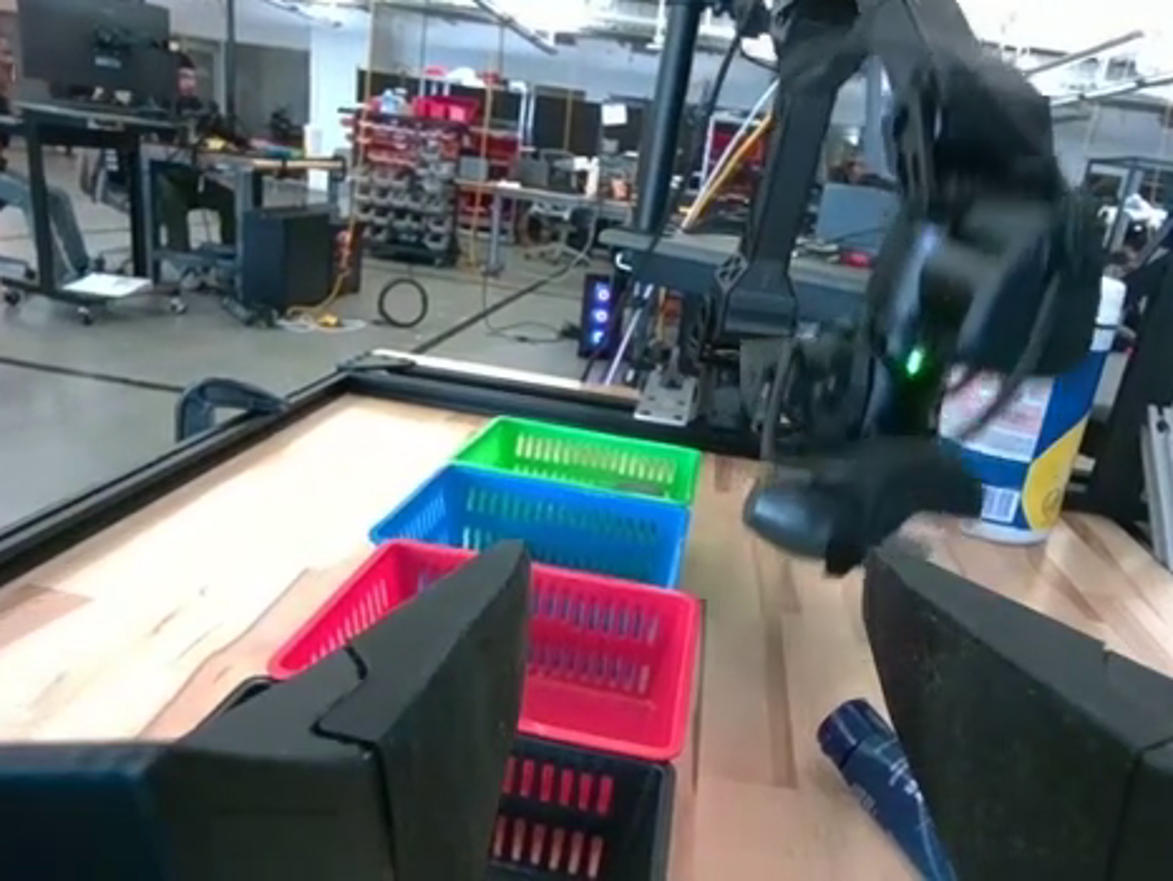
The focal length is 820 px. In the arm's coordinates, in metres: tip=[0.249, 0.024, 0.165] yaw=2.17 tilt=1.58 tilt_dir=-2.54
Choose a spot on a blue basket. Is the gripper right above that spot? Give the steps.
Blue basket: at (587, 529)
Going straight down, the gripper lands: below the image
Offset right in the image ≈ -0.014 m
Offset up in the image ≈ 0.288 m
Image right, in the arm's axes = (cos(yaw), sin(yaw)) = (cos(2.17), sin(2.17)) = (-0.564, 0.826)
Image up, in the arm's axes = (-sin(yaw), cos(yaw)) = (-0.826, -0.564)
Move = offset right · image right + offset up · image up = -0.014 · (-0.564, 0.826) + 0.288 · (-0.826, -0.564) = (-0.230, -0.174) m
New position = tip + move = (0.249, 0.024) + (-0.230, -0.174) = (0.019, -0.150) m
Length of the move = √((-0.230)² + (-0.174)²) = 0.288 m
Lined up (within 0.02 m)? 0.288 ≥ 0.02, so no
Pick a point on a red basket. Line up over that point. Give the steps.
Red basket: at (610, 628)
Going straight down, the gripper lands: below the image
Offset right in the image ≈ 0.001 m
Offset up in the image ≈ 0.221 m
Image right, in the arm's axes = (cos(yaw), sin(yaw)) = (cos(2.17), sin(2.17)) = (-0.564, 0.826)
Image up, in the arm's axes = (-sin(yaw), cos(yaw)) = (-0.826, -0.564)
Move = offset right · image right + offset up · image up = 0.001 · (-0.564, 0.826) + 0.221 · (-0.826, -0.564) = (-0.183, -0.124) m
New position = tip + move = (0.249, 0.024) + (-0.183, -0.124) = (0.066, -0.100) m
Length of the move = √((-0.183)² + (-0.124)²) = 0.221 m
Lined up before the move (within 0.02 m)? 0.221 ≥ 0.02, so no
